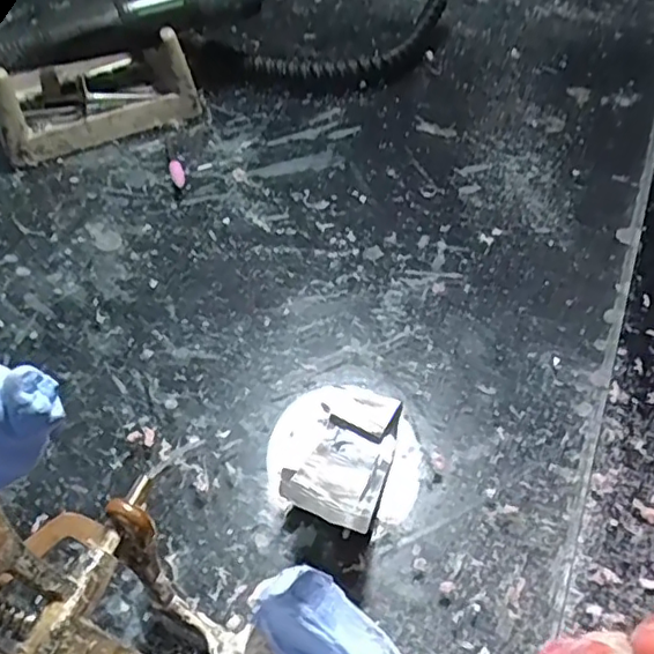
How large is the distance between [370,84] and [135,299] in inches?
7.52

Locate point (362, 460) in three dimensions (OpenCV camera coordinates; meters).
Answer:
(0.012, 0.045, 0.223)

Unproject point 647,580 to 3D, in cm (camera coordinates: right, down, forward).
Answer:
(10.1, 8.0, 21.0)

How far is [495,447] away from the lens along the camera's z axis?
9.22 inches

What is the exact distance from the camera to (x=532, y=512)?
0.219 metres

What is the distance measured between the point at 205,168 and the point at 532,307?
0.556 ft

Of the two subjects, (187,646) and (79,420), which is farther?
(79,420)

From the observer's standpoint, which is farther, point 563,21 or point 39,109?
point 563,21

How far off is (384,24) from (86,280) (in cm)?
26.9

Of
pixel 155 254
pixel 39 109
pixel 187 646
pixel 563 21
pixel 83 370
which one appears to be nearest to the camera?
pixel 187 646

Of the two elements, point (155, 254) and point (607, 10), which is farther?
point (607, 10)

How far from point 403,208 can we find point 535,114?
0.367 ft

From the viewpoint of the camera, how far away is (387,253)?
0.294m

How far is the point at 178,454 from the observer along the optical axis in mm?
229

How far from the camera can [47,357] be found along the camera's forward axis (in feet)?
0.836

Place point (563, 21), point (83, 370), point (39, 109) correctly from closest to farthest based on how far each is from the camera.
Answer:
point (83, 370) → point (39, 109) → point (563, 21)

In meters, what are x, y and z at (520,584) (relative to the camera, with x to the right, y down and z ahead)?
(0.060, 0.079, 0.204)

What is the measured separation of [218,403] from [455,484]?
0.293 feet

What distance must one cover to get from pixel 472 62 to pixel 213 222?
20.4 cm

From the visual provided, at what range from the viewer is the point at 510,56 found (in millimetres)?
402

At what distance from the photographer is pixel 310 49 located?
1.326 ft

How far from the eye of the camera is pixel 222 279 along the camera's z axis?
28.1cm

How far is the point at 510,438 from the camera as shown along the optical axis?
0.236 meters
